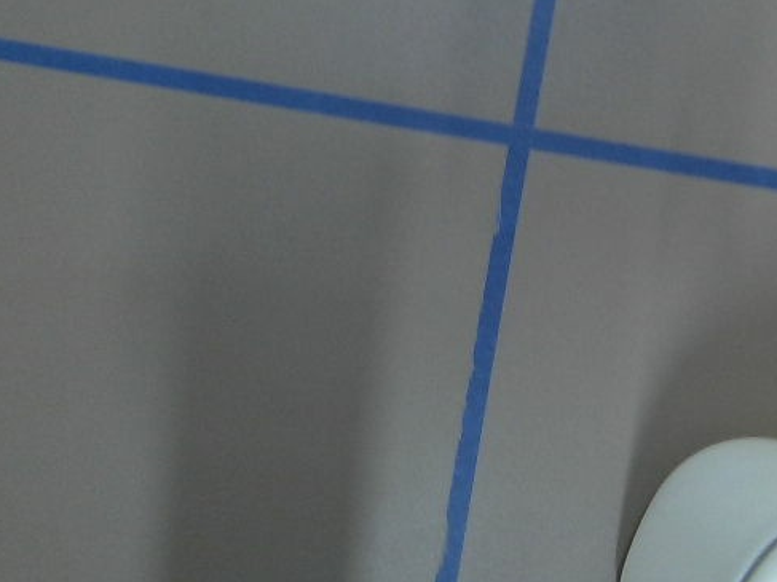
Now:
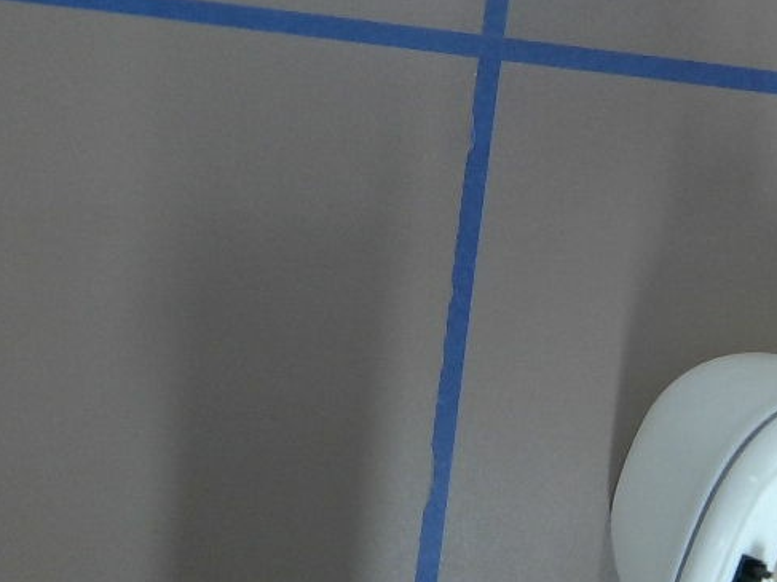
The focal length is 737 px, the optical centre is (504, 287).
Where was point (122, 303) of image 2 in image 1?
[154, 367]
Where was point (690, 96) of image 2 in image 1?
[707, 190]
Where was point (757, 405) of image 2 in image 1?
[774, 512]
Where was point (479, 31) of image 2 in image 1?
[510, 121]
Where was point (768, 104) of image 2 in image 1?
out of view
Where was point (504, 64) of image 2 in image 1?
[534, 153]
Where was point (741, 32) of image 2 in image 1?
[757, 133]
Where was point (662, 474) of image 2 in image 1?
[679, 564]
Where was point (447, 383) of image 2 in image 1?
[466, 455]
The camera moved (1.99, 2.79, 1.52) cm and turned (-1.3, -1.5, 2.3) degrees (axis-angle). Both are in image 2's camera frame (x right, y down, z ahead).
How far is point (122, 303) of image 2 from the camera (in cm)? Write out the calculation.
Same point in image 1: (154, 367)
Lens distortion: small
With the camera's turn undone = (154, 367) rotated by (1.3, 1.5, -2.3) degrees = (181, 363)
Disparity in y = 363 - 303 = 60 px
Pixels from centre = 363 - 287 = 76 px
Depth = (focal length * move down - pixels from centre * move ahead) / disparity = (737 * 2.79 - 76 * 1.52) / 60 = (2056.23 - 115.52) / 60 = 1940.71 / 60 = 32.3 cm
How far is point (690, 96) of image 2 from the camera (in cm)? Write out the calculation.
Same point in image 1: (707, 190)
Lens distortion: small
With the camera's turn undone = (707, 190) rotated by (1.3, 1.5, -2.3) degrees = (724, 164)
Disparity in y = 164 - 96 = 68 px
Pixels from centre = 164 - 287 = -123 px
Depth = (focal length * move down - pixels from centre * move ahead) / disparity = (737 * 2.79 - (-123) * 1.52) / 68 = (2056.23 - (-186.96)) / 68 = 2243.19 / 68 = 33.0 cm
